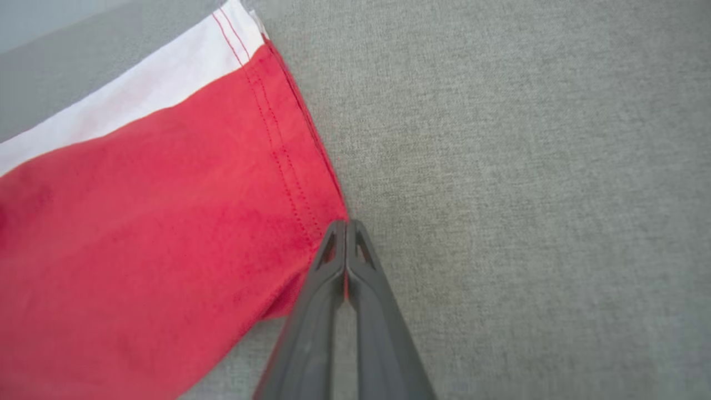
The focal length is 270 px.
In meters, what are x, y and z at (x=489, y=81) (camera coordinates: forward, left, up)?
(0.116, -0.058, 0.050)

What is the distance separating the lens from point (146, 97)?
14.0 cm

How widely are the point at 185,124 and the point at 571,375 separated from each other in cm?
18.1

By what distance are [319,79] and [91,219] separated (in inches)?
4.92

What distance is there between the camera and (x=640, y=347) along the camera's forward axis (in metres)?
0.08

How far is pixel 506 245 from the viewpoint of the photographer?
9.6cm

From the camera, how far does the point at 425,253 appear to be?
100mm

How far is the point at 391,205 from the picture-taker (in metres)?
0.11

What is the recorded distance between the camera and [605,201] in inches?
3.73

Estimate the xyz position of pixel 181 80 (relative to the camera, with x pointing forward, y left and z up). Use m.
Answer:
(0.139, 0.089, 0.061)

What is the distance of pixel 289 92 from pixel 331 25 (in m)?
0.05

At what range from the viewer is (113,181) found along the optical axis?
0.411 ft

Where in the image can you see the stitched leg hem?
(278, 139)

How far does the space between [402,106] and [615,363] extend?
0.12 metres

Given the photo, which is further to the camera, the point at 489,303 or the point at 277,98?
the point at 277,98

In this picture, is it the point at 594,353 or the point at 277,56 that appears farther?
the point at 277,56

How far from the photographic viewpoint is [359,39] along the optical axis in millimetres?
136

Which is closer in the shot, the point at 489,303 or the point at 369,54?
the point at 489,303
